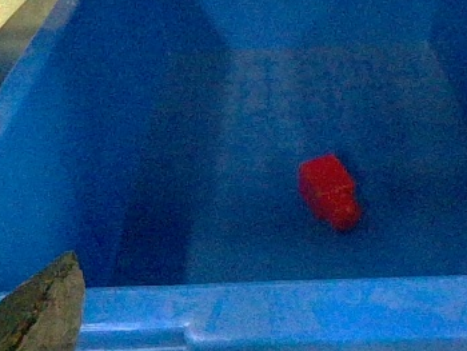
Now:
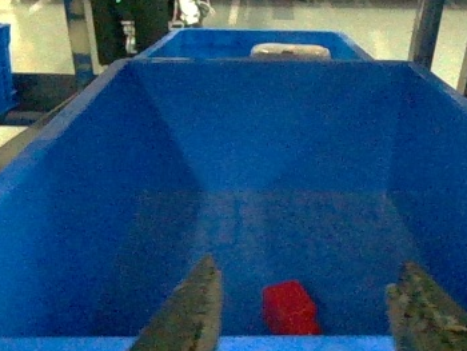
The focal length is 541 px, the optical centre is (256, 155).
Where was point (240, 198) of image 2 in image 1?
[270, 57]
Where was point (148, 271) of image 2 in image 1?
[181, 145]
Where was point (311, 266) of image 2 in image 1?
[348, 132]
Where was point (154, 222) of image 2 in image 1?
[182, 89]
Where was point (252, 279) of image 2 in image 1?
[288, 149]
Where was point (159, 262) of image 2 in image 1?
[191, 134]
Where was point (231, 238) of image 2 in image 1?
[263, 104]
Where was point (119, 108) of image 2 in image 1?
out of view
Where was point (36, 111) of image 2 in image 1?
out of view
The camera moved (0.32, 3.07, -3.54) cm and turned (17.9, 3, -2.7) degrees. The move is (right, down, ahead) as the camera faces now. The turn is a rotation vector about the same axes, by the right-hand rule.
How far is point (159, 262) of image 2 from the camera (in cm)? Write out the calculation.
Match in image 1: (191, 134)
Lens distortion: small
With the camera's turn undone = (191, 134) rotated by (-17.9, -3, 2.7) degrees = (156, 303)
Shift in y = 303 − 262 = 41 px
Pixels from centre = 303 − 155 = 148 px
Depth = (focal length × move down − pixels from centre × move ahead) / shift = (541 × 3.07 − 148 × (-3.54)) / 41 = (1660.87 − (-523.92)) / 41 = 2184.79 / 41 = 53.3 cm
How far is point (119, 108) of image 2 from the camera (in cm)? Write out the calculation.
Match in image 1: out of view, so can't triangulate
Estimated depth ≈ 56.3 cm
